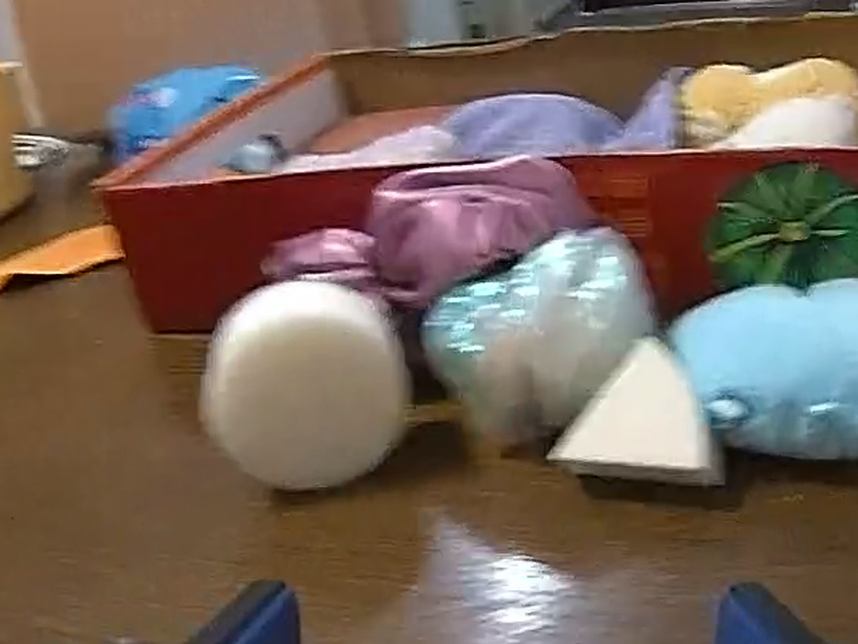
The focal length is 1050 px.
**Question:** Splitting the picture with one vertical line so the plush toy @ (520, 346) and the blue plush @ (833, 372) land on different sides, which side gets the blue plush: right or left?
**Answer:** Right

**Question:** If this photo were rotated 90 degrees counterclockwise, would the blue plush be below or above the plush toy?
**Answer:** Above

